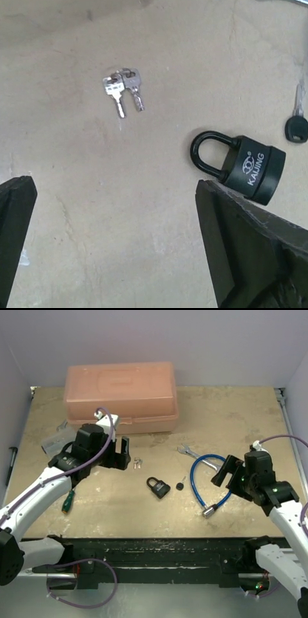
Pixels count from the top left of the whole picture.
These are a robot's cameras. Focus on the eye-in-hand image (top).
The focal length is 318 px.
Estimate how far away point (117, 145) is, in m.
0.304
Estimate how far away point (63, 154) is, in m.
0.295
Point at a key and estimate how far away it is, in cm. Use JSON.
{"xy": [297, 127], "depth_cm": 33.2}
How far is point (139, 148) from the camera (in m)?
0.308
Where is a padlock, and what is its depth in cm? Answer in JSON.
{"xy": [241, 165], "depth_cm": 29.8}
